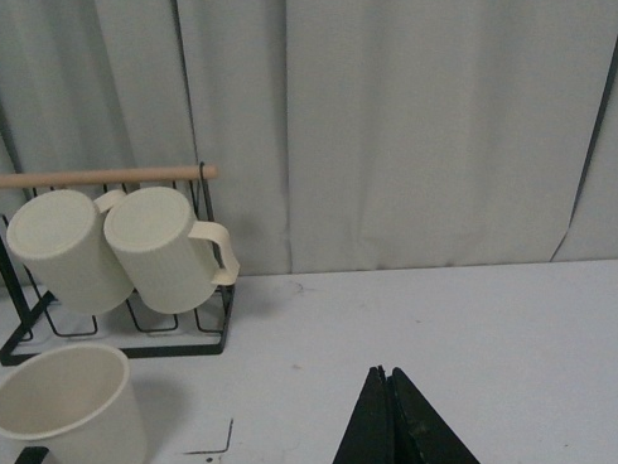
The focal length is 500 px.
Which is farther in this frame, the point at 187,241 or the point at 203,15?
the point at 203,15

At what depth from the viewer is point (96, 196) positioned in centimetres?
52.5

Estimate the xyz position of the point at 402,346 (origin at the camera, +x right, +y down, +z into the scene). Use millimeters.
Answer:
(98, 119, 515)

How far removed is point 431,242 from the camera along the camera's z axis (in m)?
0.62

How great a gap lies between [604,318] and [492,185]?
0.634 ft

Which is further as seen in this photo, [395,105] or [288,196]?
[288,196]

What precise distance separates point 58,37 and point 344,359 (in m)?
0.41

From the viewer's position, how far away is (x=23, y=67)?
50.6cm

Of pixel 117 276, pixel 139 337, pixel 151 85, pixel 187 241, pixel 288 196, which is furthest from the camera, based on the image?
pixel 288 196

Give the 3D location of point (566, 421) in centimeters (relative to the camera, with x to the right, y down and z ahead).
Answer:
(22.3, 16.4, 41.4)

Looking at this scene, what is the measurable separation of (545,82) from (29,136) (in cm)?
53.8

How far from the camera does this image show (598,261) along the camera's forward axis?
2.131 ft

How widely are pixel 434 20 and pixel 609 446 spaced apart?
0.41 m

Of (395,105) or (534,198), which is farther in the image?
(534,198)

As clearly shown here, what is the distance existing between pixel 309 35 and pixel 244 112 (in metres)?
0.10

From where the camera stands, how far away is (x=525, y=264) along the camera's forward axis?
2.135 ft

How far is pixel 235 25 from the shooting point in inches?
18.78

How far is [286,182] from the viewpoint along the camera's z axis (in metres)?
0.57

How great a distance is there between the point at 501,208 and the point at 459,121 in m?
0.13

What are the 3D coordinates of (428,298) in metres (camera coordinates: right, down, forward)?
(0.142, 0.079, 0.590)

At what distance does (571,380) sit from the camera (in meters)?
0.46

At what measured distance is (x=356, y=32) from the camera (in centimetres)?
48.0

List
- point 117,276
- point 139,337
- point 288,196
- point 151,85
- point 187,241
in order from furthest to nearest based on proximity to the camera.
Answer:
point 288,196 > point 139,337 > point 151,85 > point 117,276 > point 187,241
